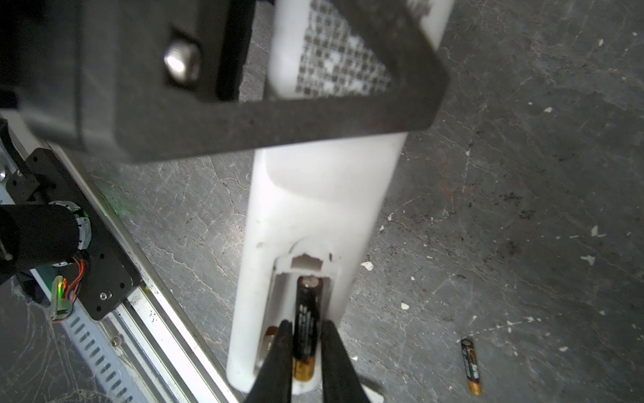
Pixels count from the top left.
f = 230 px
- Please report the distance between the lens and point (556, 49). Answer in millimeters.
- approximately 209 millimeters
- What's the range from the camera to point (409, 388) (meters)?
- approximately 0.226 meters
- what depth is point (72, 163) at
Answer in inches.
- approximately 11.0 inches
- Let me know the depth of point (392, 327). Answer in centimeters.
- approximately 22.8 centimeters
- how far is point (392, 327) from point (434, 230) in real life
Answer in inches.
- approximately 4.0 inches
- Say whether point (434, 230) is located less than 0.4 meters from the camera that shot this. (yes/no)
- yes
